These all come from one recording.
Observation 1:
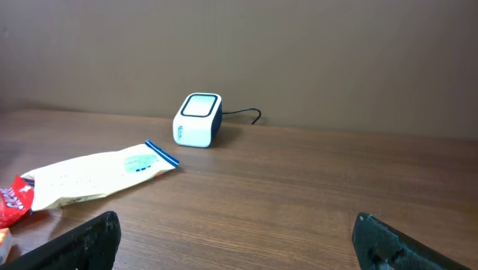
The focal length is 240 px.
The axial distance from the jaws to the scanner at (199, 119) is 41.1 centimetres.
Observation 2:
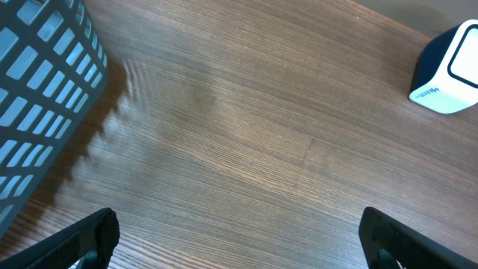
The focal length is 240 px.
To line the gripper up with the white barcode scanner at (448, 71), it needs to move 32.2 centimetres right.
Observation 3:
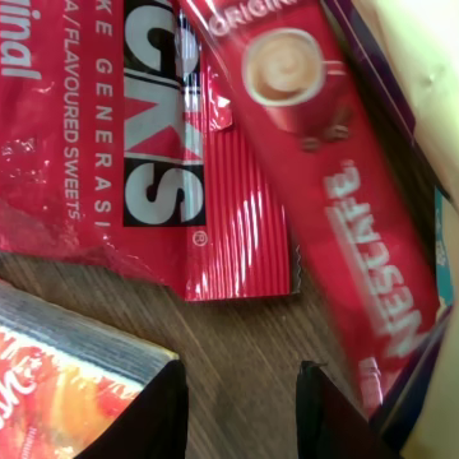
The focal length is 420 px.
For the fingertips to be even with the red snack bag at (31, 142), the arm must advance 1.4 centimetres.
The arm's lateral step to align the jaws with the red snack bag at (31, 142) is 4.4 centimetres left.
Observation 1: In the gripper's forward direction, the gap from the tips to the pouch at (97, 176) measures 25.4 centimetres.
